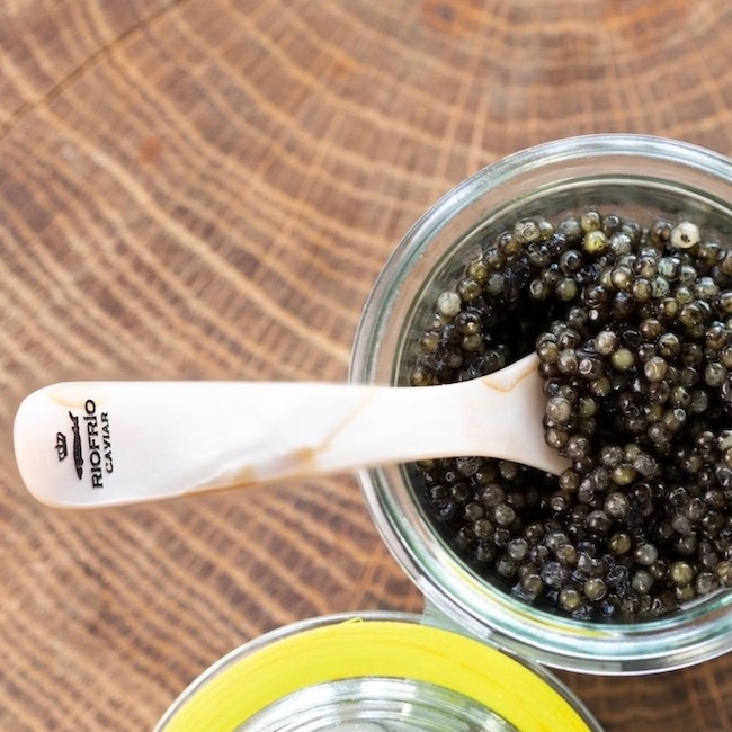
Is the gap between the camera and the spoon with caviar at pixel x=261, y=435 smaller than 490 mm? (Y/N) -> Y
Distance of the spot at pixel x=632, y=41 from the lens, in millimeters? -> ~282 mm
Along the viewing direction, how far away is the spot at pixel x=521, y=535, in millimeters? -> ~244 mm
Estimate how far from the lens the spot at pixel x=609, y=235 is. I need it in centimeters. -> ~24.6 cm
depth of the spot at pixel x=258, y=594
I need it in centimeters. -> ~28.4 cm
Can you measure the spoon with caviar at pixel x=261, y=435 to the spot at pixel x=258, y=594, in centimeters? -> ~7.4 cm
